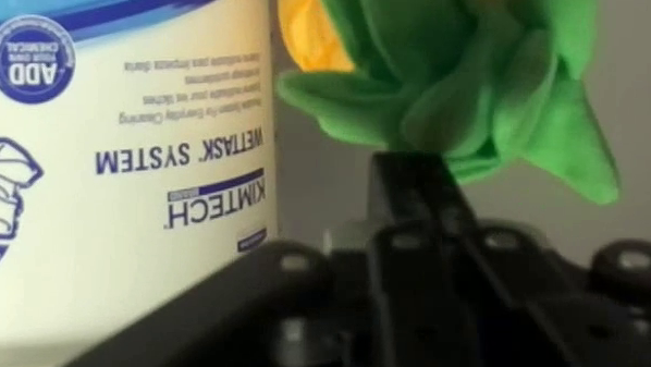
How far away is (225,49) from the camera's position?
238mm

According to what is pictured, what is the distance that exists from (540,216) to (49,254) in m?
0.26

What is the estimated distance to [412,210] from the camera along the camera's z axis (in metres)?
0.14

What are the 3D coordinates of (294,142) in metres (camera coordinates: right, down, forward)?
(-0.017, -0.022, 0.428)

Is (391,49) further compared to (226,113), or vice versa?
(226,113)

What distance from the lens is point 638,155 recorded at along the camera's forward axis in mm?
387

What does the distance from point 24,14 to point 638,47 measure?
0.28 metres

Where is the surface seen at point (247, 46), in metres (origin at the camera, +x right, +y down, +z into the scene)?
(-0.025, -0.043, 0.248)

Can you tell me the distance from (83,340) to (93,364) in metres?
0.13

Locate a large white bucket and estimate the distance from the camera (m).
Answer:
(23,150), 0.208 m

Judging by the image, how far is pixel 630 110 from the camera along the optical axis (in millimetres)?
384

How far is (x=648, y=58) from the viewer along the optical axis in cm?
37.7

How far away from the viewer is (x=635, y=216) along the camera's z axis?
39.5 centimetres

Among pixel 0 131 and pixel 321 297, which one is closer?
pixel 321 297

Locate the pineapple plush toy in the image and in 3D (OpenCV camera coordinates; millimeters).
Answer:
(446, 53), at (26, -28, 175)

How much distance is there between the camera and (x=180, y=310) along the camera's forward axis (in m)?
0.11

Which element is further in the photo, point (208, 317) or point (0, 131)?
point (0, 131)

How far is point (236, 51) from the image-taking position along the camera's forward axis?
0.798 feet

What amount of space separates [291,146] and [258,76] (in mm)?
171
